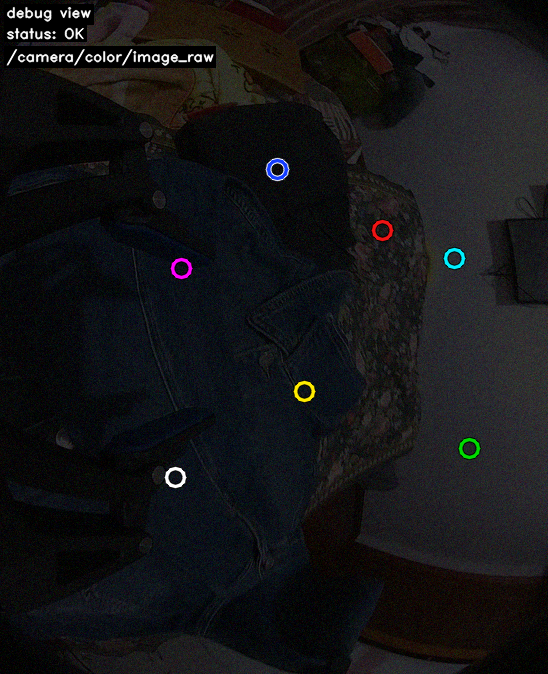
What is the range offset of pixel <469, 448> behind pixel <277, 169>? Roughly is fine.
By about 783 millimetres.
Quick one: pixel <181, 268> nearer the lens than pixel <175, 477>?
Nope
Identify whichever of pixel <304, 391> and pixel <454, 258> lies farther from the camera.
That's pixel <454, 258>.
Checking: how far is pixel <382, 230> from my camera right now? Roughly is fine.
Pixel <382, 230> sits about 481 millimetres away.
